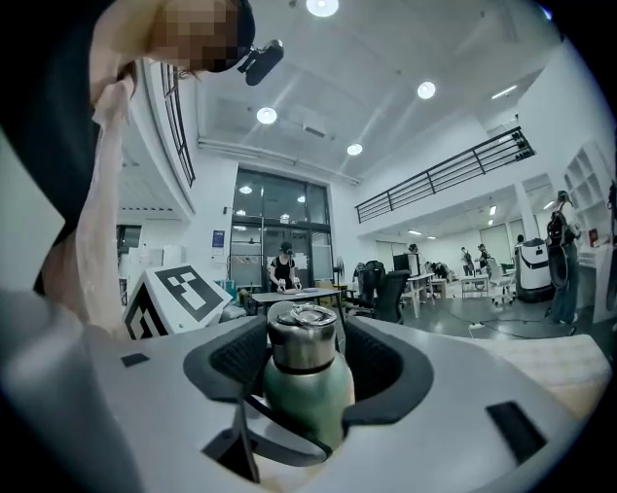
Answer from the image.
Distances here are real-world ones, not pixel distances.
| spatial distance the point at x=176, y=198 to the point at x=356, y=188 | 6.33 meters |
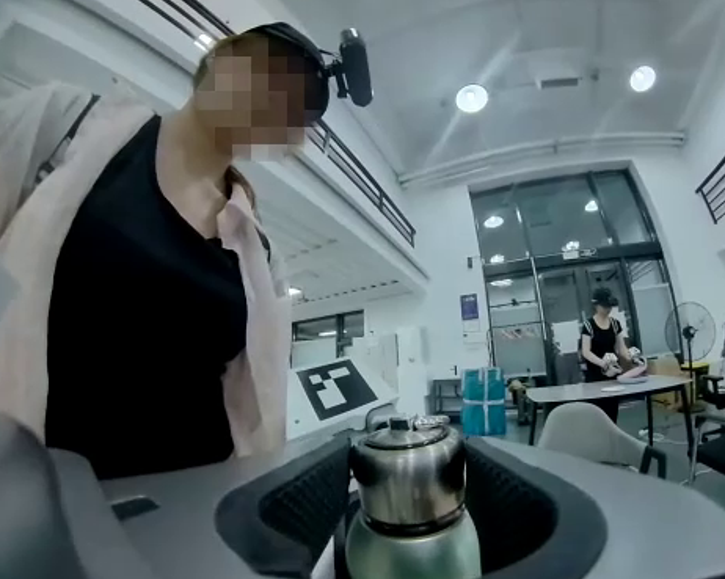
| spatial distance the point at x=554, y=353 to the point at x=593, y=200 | 3.16 meters |
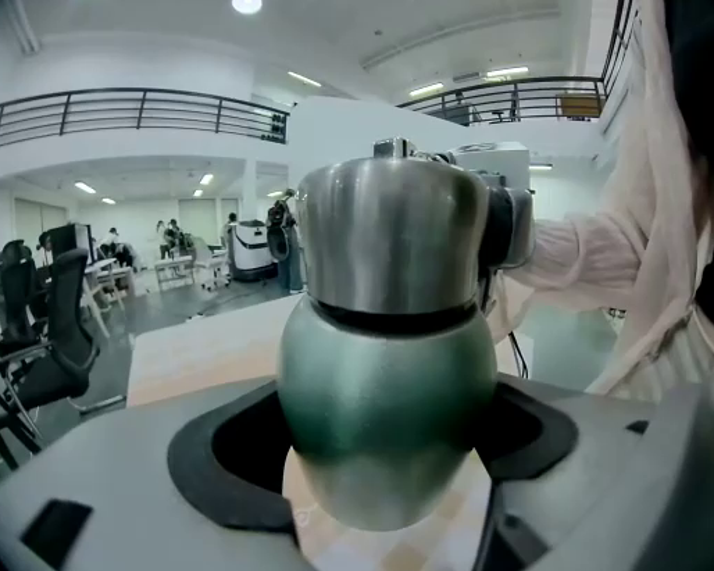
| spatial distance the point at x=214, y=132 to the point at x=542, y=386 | 5.08 meters |
